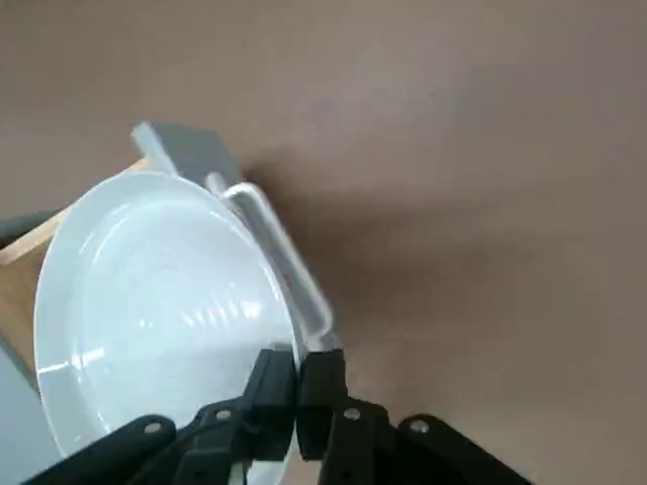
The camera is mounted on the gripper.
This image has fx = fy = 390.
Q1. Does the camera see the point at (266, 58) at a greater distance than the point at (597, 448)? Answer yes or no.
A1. No.

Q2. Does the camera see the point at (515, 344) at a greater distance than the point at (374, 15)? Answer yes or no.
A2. Yes.

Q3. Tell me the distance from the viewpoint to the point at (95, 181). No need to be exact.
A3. Approx. 0.64 m.

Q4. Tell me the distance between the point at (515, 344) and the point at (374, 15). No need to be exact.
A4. Approx. 0.54 m.

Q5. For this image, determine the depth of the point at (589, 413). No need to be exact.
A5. Approx. 0.64 m.

